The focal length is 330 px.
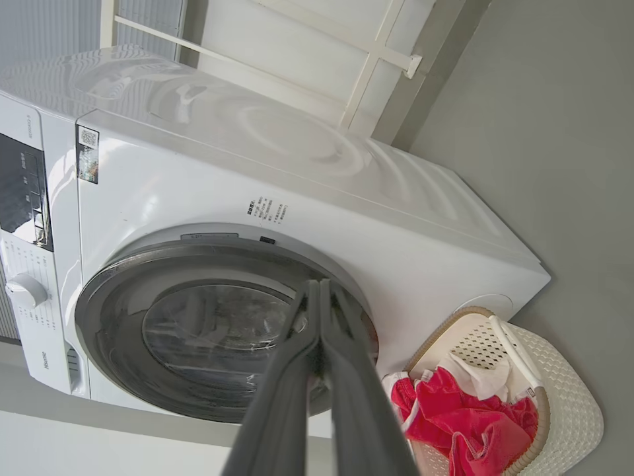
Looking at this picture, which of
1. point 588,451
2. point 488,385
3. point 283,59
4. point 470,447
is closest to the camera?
point 588,451

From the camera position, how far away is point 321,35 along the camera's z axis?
41.92 inches

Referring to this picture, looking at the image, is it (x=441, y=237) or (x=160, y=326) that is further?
(x=160, y=326)

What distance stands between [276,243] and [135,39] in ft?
3.43

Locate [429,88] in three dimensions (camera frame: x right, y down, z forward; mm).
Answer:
(348, -464, 1013)

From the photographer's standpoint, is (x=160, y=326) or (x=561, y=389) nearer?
(x=561, y=389)

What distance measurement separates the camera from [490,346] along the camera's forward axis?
52.1 cm

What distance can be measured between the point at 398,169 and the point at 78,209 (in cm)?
52.9

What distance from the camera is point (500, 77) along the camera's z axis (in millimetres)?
761

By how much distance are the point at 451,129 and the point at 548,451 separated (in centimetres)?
78.8

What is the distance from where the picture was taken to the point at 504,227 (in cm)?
58.1

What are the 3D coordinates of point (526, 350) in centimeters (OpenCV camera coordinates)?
(25.9, 13.9, 40.5)

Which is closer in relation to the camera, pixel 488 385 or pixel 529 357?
pixel 529 357

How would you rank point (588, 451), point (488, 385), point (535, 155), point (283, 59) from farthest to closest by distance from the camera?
point (283, 59)
point (535, 155)
point (488, 385)
point (588, 451)

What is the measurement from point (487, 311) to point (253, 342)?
1.269 feet

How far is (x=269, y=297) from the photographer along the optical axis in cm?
50.0

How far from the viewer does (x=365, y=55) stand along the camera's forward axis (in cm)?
110.1

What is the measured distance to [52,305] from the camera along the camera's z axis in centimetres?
49.5

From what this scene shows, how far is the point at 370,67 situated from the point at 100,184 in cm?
93.2

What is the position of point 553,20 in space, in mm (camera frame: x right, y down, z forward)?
(476, -440, 644)

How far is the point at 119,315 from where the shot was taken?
46.9 centimetres

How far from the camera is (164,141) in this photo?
1.237 feet

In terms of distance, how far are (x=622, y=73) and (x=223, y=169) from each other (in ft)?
1.96
